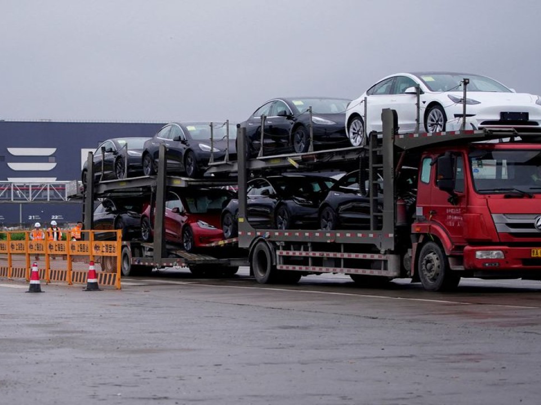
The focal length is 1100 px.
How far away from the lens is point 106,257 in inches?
971

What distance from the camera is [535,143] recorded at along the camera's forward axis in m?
17.7

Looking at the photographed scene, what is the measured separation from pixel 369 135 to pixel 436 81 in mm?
1471

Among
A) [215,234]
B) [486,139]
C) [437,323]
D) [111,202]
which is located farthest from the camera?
[111,202]

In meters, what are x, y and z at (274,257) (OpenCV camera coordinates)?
(0.09, 1.11, 22.11)

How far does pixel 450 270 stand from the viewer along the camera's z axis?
57.4 ft

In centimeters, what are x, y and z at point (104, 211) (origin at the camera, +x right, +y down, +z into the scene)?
(-447, 25, 2956)

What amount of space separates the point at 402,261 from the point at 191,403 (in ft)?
38.9

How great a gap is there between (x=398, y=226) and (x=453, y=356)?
895 centimetres

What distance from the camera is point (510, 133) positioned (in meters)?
17.0

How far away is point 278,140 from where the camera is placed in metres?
21.9

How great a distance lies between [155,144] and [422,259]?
9.87 meters

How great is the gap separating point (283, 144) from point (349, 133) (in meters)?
2.45

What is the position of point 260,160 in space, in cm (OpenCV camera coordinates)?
(-20, -85, 2225)

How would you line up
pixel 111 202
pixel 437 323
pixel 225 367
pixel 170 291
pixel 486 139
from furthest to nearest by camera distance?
pixel 111 202 → pixel 170 291 → pixel 486 139 → pixel 437 323 → pixel 225 367

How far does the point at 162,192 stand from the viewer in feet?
83.5

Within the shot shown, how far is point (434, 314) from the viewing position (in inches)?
551

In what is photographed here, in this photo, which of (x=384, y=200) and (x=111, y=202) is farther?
(x=111, y=202)

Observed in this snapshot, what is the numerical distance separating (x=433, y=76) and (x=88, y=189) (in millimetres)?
13792

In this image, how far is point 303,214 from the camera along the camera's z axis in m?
21.3

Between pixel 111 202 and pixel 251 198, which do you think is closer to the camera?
pixel 251 198

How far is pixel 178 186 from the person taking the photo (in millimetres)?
25271

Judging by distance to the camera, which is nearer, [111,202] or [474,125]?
[474,125]
